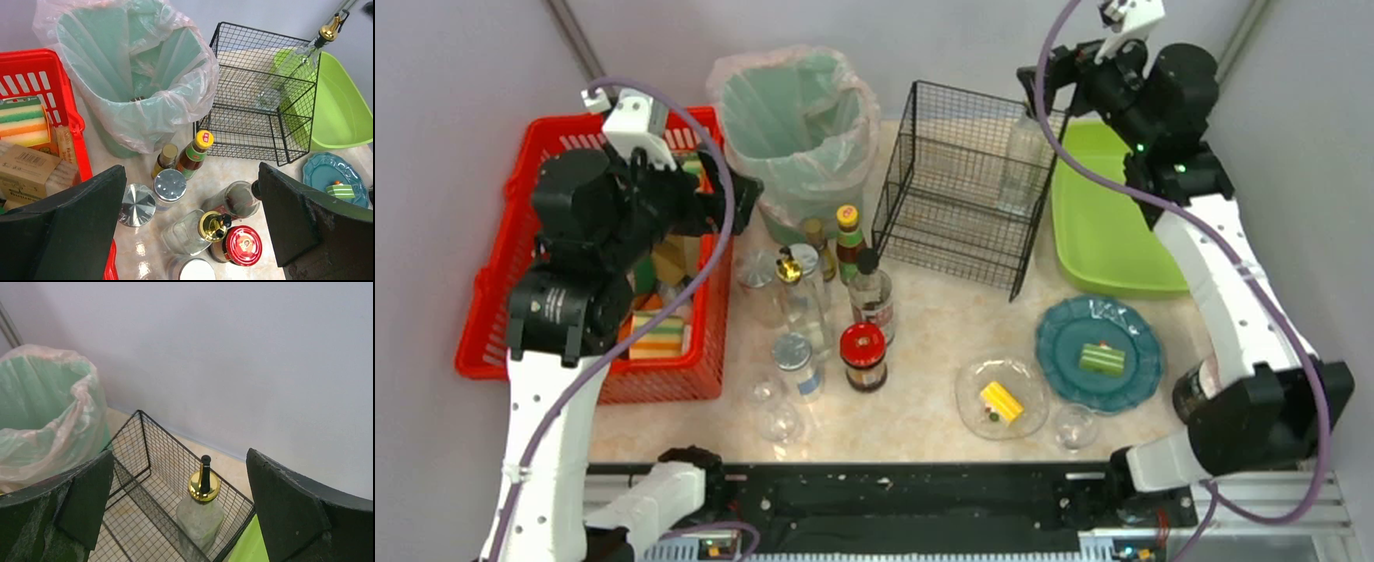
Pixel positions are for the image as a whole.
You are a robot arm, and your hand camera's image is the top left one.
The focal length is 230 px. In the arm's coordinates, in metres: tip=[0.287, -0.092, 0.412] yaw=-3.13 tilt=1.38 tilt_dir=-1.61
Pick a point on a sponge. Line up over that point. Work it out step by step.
Sponge: at (23, 120)
Going straight down, the gripper lands at: (150, 236)
Offset right in the image ≈ -0.244 m
Offset up in the image ≈ 0.163 m
Image right, in the arm's axes = (cos(yaw), sin(yaw)) = (cos(-3.13), sin(-3.13)) = (-1.000, -0.012)
Image up, in the arm's axes = (-sin(yaw), cos(yaw)) = (0.012, -1.000)
Move = offset right * image right + offset up * image up = -0.244 * (-1.000, -0.012) + 0.163 * (0.012, -1.000) = (0.246, -0.160) m
New position = tip + move = (0.287, -0.092) + (0.246, -0.160) = (0.533, -0.252) m
Length of the move = sqrt(0.246^2 + (-0.160)^2) = 0.293 m
Lined up already (within 0.02 m)? 0.293 >= 0.02, so no
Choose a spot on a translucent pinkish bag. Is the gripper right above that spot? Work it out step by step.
Translucent pinkish bag: at (198, 76)
Going straight down, the gripper lands at: (150, 236)
Offset right in the image ≈ 0.038 m
Offset up in the image ≈ 0.207 m
Image right, in the arm's axes = (cos(yaw), sin(yaw)) = (cos(-3.13), sin(-3.13)) = (-1.000, -0.012)
Image up, in the arm's axes = (-sin(yaw), cos(yaw)) = (0.012, -1.000)
Move = offset right * image right + offset up * image up = 0.038 * (-1.000, -0.012) + 0.207 * (0.012, -1.000) = (-0.036, -0.207) m
New position = tip + move = (0.287, -0.092) + (-0.036, -0.207) = (0.251, -0.299) m
Length of the move = sqrt((-0.036)^2 + (-0.207)^2) = 0.210 m
Lined up (within 0.02 m)? 0.210 >= 0.02, so no
